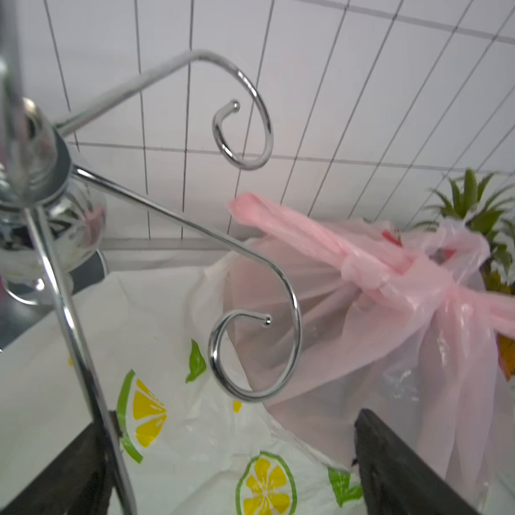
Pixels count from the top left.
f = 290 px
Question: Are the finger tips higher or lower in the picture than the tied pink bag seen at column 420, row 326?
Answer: In the picture, the finger tips appear lower than the tied pink bag seen at column 420, row 326.

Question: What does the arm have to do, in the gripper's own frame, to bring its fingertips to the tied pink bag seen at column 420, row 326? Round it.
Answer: Measured from the fingertips in gripper coordinates, the tied pink bag seen at column 420, row 326 lies 13 centimeters to the right, 3 centimeters down and 8 centimeters forward.

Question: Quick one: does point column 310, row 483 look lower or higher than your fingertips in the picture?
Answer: In the picture, point column 310, row 483 appears lower than the fingertips.

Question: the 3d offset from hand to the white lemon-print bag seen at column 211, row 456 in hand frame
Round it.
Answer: Left by 1 centimeter, then down by 20 centimeters, then forward by 11 centimeters.

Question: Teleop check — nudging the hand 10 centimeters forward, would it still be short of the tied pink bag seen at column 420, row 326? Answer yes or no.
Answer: No.

